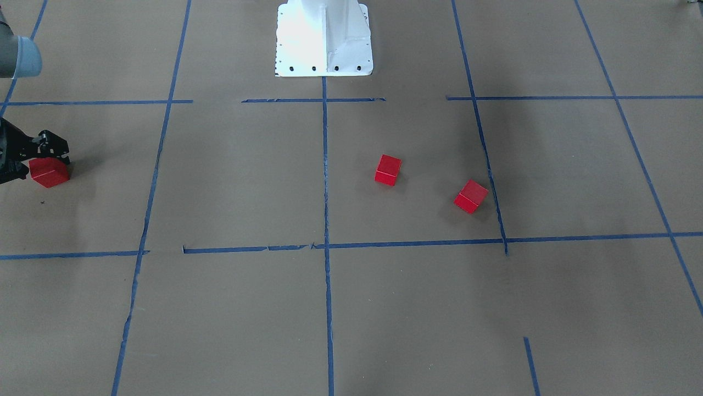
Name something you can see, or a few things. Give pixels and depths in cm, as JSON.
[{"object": "red block", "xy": [388, 170], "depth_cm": 86.3}]
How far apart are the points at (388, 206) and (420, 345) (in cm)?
30.6
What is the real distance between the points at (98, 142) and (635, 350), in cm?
128.3
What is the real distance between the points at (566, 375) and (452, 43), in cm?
88.5
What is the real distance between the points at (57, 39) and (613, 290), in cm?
152.9
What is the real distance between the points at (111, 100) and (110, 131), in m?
0.100
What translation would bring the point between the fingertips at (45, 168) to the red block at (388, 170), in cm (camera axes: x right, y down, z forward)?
75.3, 0.2, 3.3
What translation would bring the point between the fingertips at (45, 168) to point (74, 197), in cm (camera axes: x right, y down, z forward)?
4.5, 6.2, 2.7
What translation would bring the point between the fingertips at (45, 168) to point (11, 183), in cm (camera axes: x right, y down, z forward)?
-9.8, 3.1, 2.6
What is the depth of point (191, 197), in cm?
86.9
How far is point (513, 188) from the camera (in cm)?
91.9
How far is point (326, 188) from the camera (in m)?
0.893
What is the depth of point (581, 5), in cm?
119.3
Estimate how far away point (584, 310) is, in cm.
80.4
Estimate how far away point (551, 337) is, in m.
0.777
